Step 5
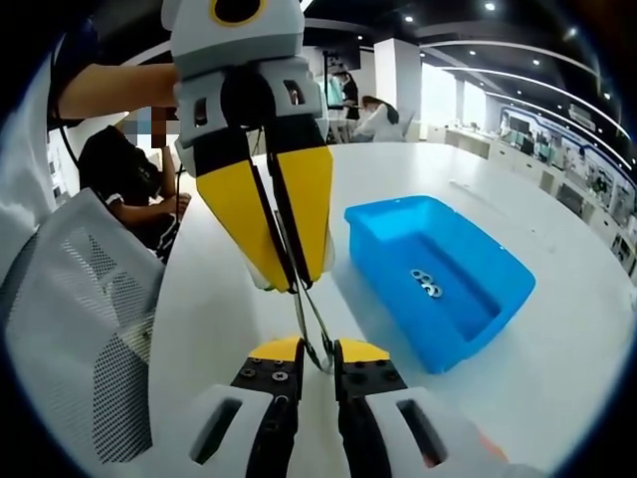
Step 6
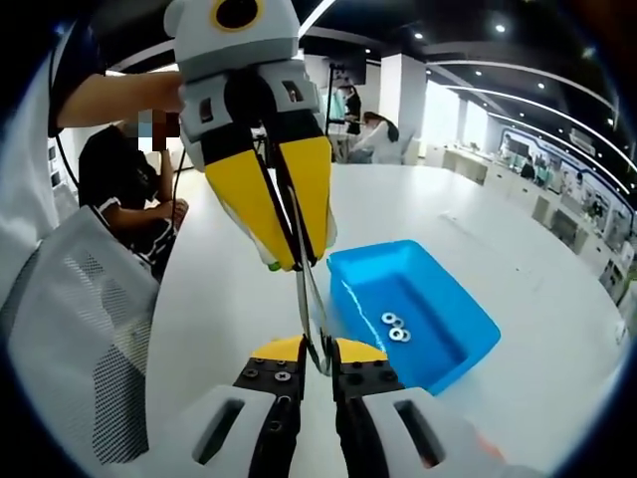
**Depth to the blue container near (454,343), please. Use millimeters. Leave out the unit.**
175

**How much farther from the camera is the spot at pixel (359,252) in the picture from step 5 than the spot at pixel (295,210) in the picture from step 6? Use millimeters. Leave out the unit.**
124

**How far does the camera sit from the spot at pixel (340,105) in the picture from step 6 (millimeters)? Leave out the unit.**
1610

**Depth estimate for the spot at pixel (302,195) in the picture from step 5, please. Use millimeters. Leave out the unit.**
69

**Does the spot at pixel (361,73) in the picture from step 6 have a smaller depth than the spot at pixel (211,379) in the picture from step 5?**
no

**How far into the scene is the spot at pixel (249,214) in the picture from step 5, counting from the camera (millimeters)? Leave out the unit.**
64

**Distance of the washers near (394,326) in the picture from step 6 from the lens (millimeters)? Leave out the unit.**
198

